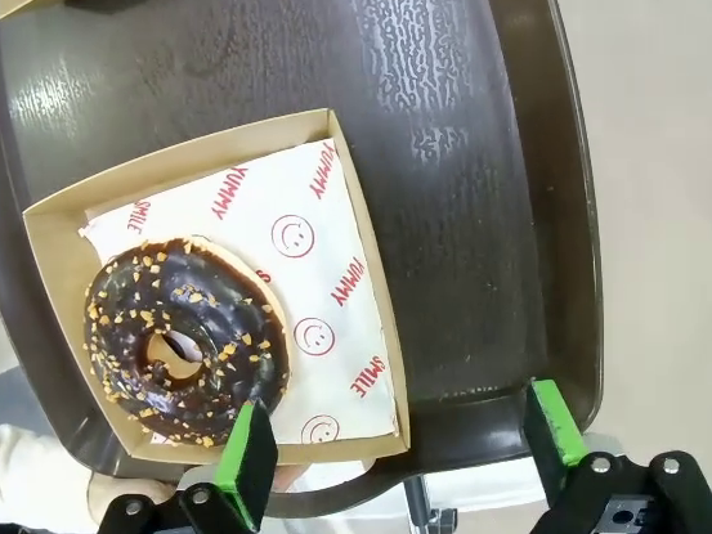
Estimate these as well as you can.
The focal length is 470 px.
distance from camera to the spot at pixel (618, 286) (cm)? Roughly 38.7 cm.
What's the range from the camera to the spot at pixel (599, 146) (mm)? 353 mm or so.
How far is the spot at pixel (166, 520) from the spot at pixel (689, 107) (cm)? Straight line: 46.4 cm.
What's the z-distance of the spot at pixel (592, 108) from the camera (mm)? Approximately 345 mm.
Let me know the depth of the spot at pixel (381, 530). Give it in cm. 50.0 cm, roughly.
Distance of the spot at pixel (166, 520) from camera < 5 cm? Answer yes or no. No.
